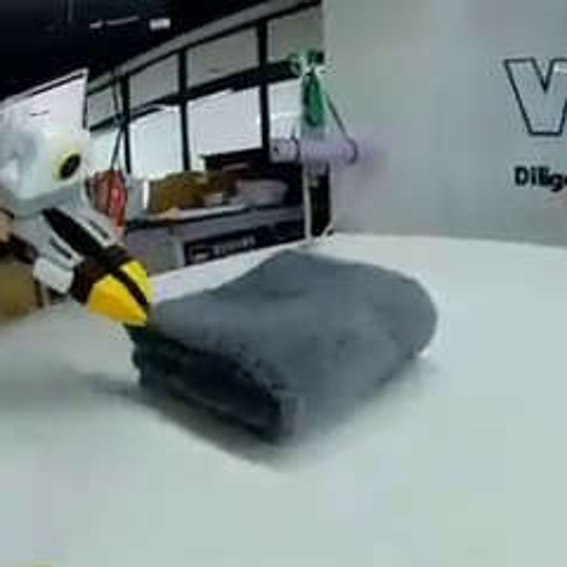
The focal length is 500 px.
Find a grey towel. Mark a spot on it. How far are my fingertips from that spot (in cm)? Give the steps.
Where the fingertips would meet: pixel (380, 545), depth ≈ 12.8 cm
Grey towel: pixel (279, 348), depth ≈ 32.5 cm
Ahead = object depth − fingertip depth = 32.5 − 12.8 = 19.7 cm
Right of the fingertips ≈ -5.0 cm
Down from the fingertips ≈ -5.2 cm
Distance = √(ahead² + right² + down²) = √(19.7² + (-5.0)² + (-5.2)²) = 21.0 cm
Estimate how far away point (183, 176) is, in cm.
292.9
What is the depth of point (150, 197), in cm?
285.0
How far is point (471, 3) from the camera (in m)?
2.207
